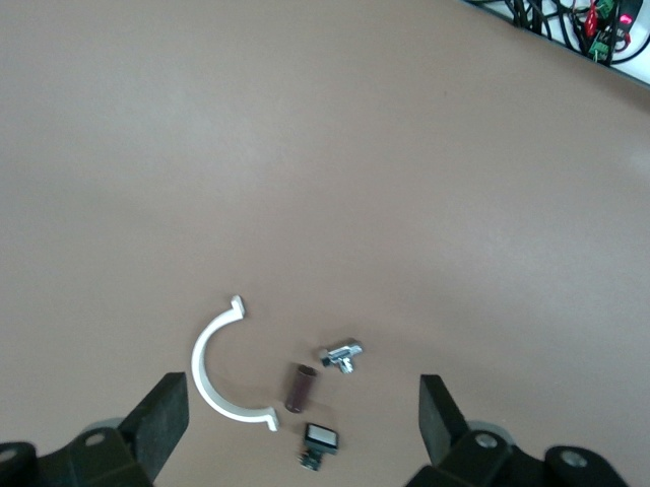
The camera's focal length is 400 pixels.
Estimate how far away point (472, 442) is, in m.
0.105
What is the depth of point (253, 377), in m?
0.575
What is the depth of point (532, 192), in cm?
55.2
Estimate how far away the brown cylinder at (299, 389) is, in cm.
56.2
